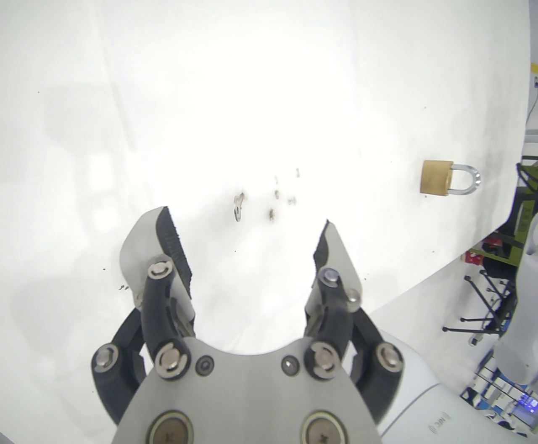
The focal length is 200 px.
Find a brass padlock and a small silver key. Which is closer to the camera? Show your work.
Brass padlock: pixel (445, 177), depth ≈ 24.3 cm
Small silver key: pixel (239, 206), depth ≈ 17.4 cm
Depths: 17.4 < 24.3
Closer to the camera: small silver key
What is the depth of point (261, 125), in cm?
16.3
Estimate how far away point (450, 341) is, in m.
2.528
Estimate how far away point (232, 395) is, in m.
0.052
